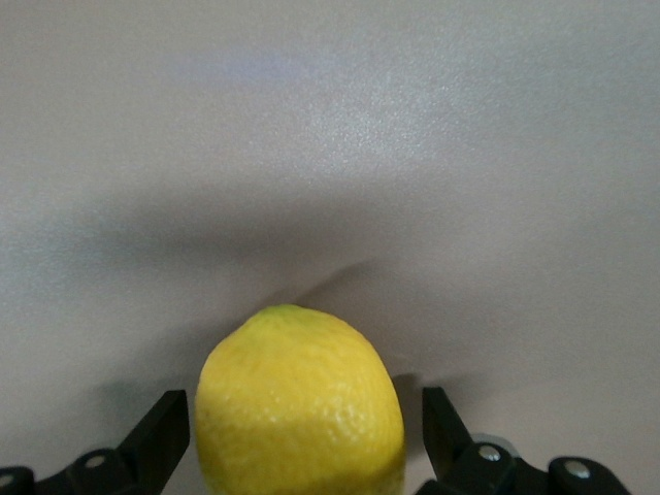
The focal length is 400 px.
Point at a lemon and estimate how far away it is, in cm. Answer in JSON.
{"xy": [299, 411], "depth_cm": 10.8}
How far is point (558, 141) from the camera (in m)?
0.147
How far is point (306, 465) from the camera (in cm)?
10.5
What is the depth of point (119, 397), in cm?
15.7
